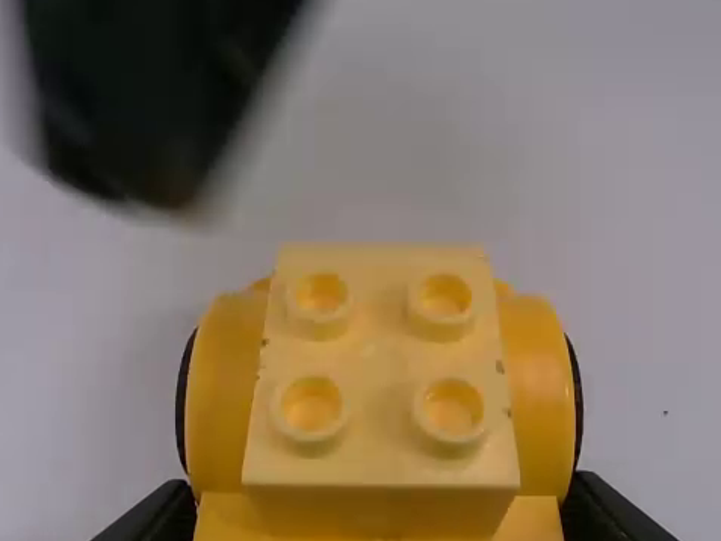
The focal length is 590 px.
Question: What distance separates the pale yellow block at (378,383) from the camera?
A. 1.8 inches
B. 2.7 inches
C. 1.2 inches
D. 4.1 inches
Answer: B

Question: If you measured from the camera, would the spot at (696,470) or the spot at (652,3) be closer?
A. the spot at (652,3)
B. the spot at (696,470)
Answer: B

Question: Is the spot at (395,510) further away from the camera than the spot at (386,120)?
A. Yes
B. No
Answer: B

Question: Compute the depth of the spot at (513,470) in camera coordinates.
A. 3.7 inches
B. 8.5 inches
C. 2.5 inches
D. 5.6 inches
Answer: C

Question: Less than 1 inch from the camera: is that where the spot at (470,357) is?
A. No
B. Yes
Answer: A

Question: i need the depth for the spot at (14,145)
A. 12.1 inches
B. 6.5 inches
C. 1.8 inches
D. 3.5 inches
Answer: B

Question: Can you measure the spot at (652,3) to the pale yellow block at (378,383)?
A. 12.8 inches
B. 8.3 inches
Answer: B

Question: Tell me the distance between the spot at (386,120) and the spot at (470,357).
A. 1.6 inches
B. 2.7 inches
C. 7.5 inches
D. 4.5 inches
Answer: D

